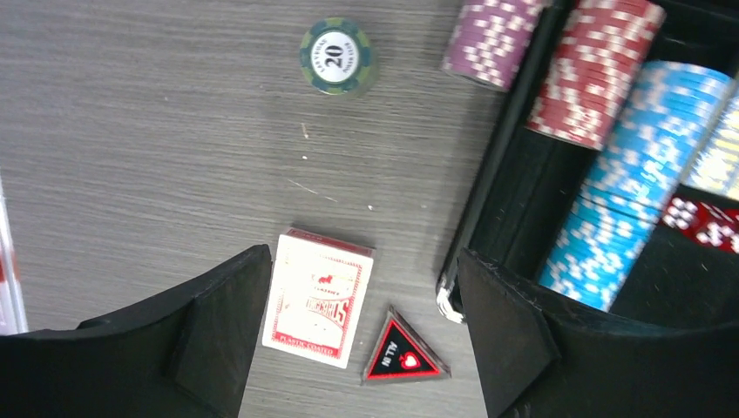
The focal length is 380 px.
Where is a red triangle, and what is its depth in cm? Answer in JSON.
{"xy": [403, 361], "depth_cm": 28.0}
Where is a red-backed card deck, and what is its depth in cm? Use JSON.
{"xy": [322, 269], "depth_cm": 25.7}
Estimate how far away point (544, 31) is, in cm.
18.9
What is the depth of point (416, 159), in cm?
24.8
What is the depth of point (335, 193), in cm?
26.1
